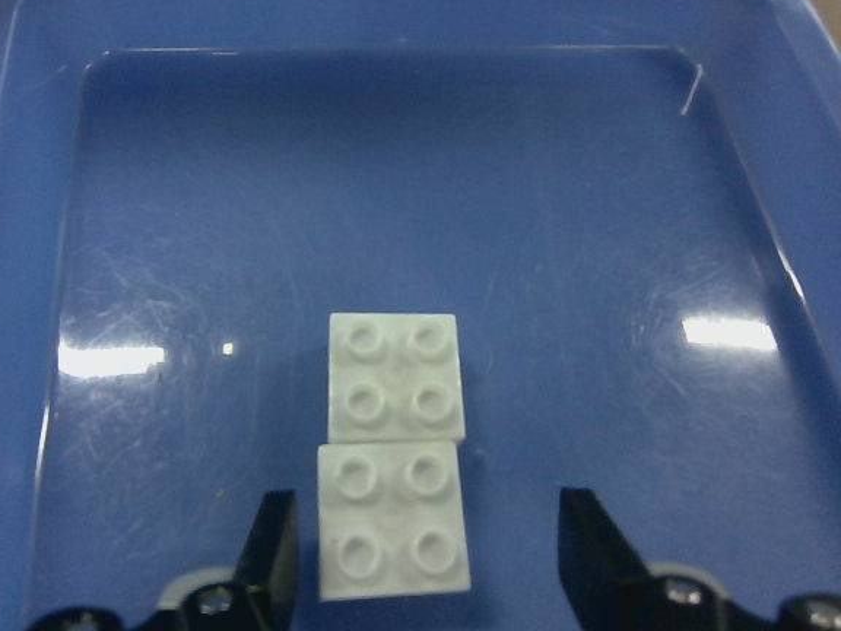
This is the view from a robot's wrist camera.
In this image, would the tray at x=213, y=142 be right or left of the block at x=392, y=520?
Answer: Left
Is the block at x=392, y=520 over 1.8 centimeters wide?
Answer: Yep
